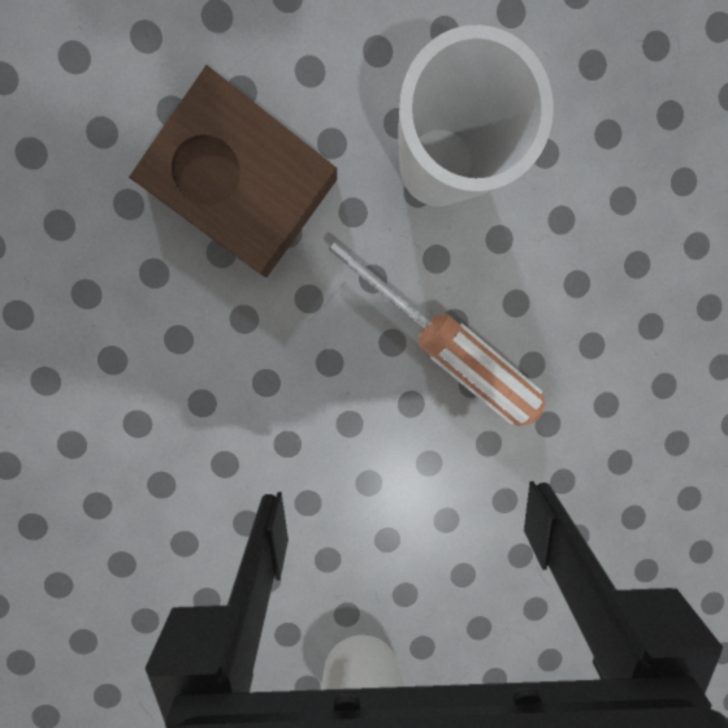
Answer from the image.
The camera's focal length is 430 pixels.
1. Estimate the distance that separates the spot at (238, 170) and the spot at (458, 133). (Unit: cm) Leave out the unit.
9
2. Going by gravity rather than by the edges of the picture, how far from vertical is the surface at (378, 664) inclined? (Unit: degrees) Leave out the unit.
4
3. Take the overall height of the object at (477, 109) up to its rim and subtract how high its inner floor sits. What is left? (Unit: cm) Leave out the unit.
5
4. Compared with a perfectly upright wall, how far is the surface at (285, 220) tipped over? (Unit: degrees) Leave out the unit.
90
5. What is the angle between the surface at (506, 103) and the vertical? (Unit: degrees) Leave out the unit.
8
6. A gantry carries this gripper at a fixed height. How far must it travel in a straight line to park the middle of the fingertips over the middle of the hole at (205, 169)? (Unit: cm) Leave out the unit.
14
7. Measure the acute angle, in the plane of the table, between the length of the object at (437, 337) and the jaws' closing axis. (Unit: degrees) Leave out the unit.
42
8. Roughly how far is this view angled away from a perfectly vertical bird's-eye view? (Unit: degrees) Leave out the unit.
8
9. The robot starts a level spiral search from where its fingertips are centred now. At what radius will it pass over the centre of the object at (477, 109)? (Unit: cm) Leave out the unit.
13
